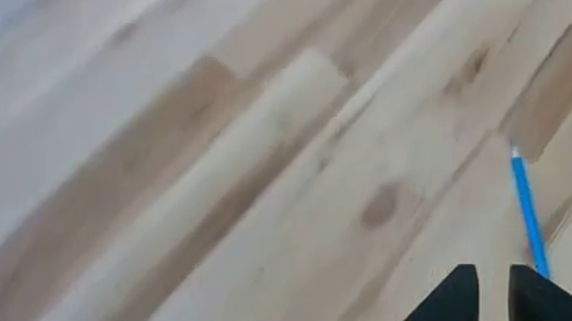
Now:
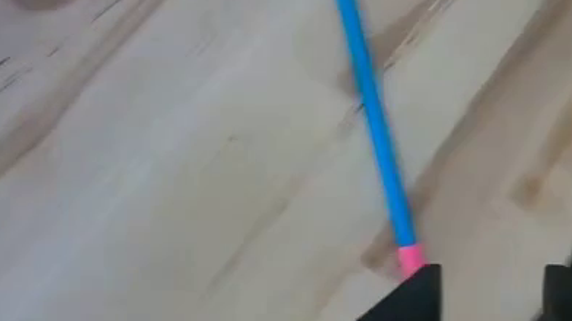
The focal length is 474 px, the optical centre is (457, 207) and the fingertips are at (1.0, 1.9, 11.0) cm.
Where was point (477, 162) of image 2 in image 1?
out of view
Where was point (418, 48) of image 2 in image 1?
[567, 229]
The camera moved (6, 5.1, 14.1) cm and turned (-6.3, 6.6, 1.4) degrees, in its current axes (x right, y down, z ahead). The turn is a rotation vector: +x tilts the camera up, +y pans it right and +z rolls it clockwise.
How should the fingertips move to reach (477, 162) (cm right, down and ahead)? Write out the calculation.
In image 1: out of view, so can't triangulate
Depth by eye ≈ 23.7 cm
Right of the camera = (x − centre x) × depth ÷ focal length = (477 − 457) × 23.7 ÷ 474 = 1.0 cm
Down from the camera = (y − centre y) × depth ÷ focal length = (162 − 207) × 23.7 ÷ 474 = -2.2 cm
Offset = (right, down, depth) − fingertips = (1.0, -2.2, 23.7) − (1.0, 1.9, 11.0) = (0.0, -4.1, 12.7) cm
Would closing now pinch that exact spot? no
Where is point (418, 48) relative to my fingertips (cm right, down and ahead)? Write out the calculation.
In image 1: (567, 229)
Lens distortion: small
Corrected for the turn = (567, 229) rotated by (6.3, -6.6, -1.4) degrees = (511, 175)
Shift in y = 175 − 48 = 127 px
Pixels from centre = 175 − 207 = -32 px
Depth = (focal length × move down − pixels from centre × move ahead) ÷ shift = (474 × 5.1 − (-32) × 14.1) ÷ 127 = (2417.4 − (-451.2)) ÷ 127 = 2868.6 ÷ 127 = 22.6 cm
Right of the camera = (x − centre x) × depth ÷ focal length = (418 − 457) × 22.6 ÷ 474 = -1.9 cm
Down from the camera = (y − centre y) × depth ÷ focal length = (48 − 207) × 22.6 ÷ 474 = -7.6 cm
Offset = (right, down, depth) − fingertips = (-1.9, -7.6, 22.6) − (1.0, 1.9, 11.0) = (-2.9, -9.5, 11.6) cm
Would closing now pinch that exact spot? no
